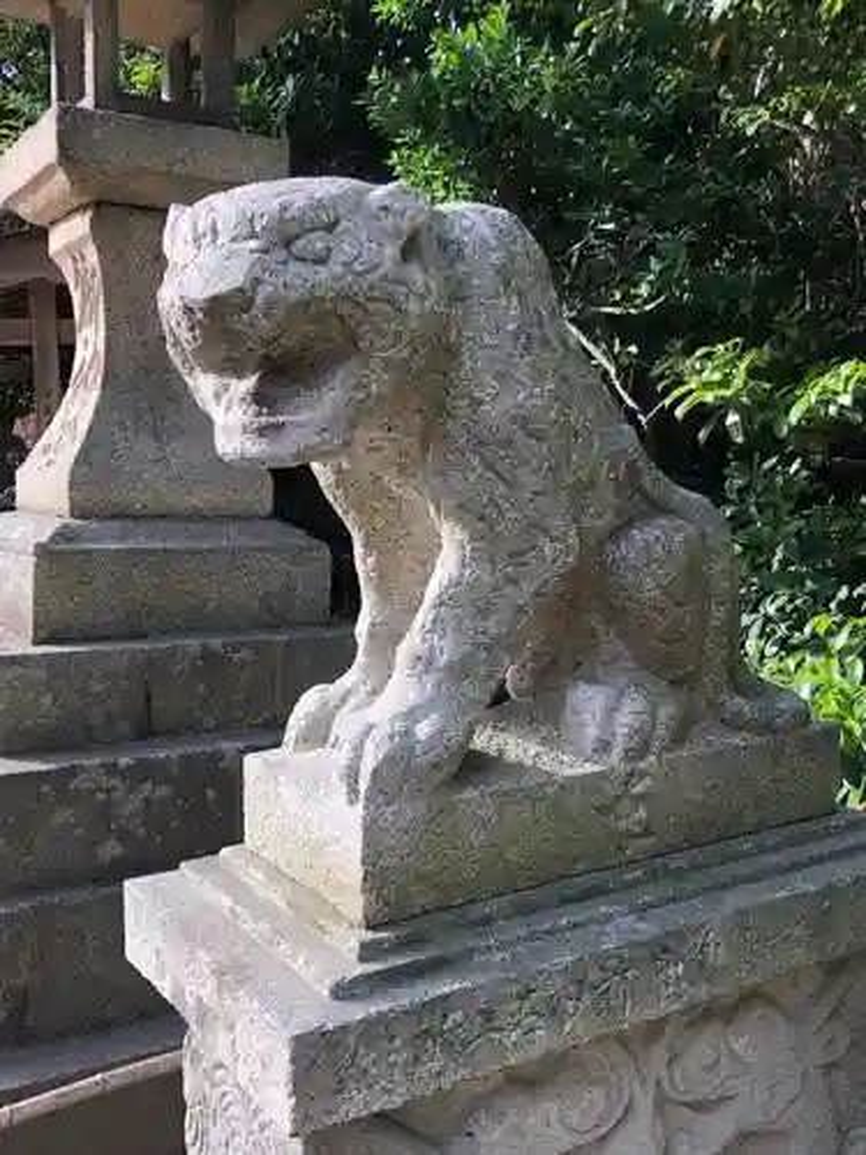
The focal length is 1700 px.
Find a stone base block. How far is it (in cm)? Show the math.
Location: (523, 818)
Edges: (250, 846), (837, 777)
Size in pixels = √((837 − 250)² + (846 − 777)²) = 591 px
Actual size ≈ 64.8 cm
Depth = focal length × actual size ÷ size in pixels = 1700 × 64.8 ÷ 591 = 186.4 cm
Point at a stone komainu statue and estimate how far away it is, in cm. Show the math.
Location: (456, 479)
Edges: (239, 192), (659, 747)
Size in pixels = √((659 − 239)² + (747 − 192)²) = 696 px
Actual size ≈ 75.3 cm
Depth = focal length × actual size ÷ size in pixels = 1700 × 75.3 ÷ 696 = 183.9 cm
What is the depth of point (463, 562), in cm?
184.6
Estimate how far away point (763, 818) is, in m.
2.051
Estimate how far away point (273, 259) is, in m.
1.663
